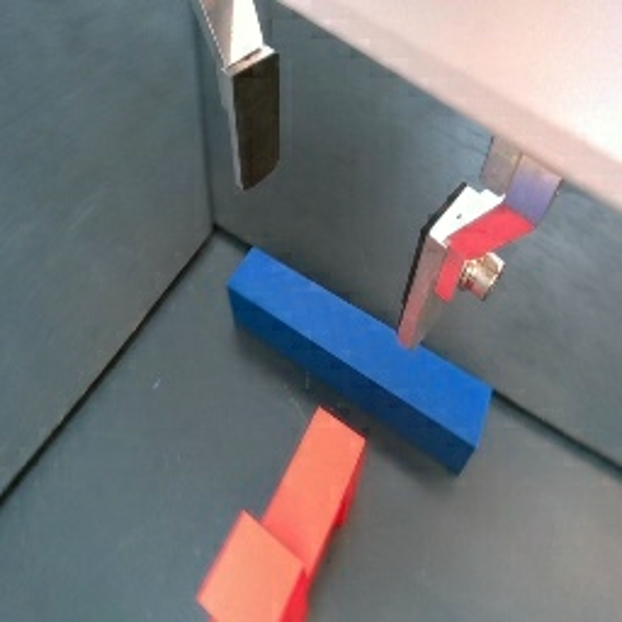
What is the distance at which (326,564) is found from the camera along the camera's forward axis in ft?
0.788

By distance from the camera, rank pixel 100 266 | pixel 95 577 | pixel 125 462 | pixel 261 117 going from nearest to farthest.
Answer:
pixel 261 117 → pixel 95 577 → pixel 125 462 → pixel 100 266

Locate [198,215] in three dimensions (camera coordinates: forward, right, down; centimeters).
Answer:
(36.4, -10.1, -7.1)

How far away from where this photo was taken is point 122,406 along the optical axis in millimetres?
294

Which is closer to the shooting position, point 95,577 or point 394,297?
point 95,577

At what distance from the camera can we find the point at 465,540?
9.63 inches

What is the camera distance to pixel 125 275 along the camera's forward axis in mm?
319

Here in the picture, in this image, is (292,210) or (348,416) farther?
(292,210)

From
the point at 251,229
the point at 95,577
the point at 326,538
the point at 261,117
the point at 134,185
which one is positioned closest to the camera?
the point at 261,117

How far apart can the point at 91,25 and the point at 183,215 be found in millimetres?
134

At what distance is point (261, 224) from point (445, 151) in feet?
0.544

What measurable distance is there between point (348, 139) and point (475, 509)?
23.3 cm

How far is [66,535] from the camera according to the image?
0.821ft

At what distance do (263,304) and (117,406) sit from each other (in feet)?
0.422

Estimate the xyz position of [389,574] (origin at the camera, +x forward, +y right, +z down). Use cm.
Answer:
(23.7, 5.4, 12.3)

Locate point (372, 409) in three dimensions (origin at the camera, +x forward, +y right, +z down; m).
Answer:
(0.280, 0.051, 0.053)

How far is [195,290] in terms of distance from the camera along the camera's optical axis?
348 mm

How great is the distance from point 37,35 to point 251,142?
0.825ft

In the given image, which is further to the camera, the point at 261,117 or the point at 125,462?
the point at 125,462

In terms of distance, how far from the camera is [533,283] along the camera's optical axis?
0.271 meters

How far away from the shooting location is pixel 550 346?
0.270 metres

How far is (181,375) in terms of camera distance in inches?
12.06

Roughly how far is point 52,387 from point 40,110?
0.515 feet
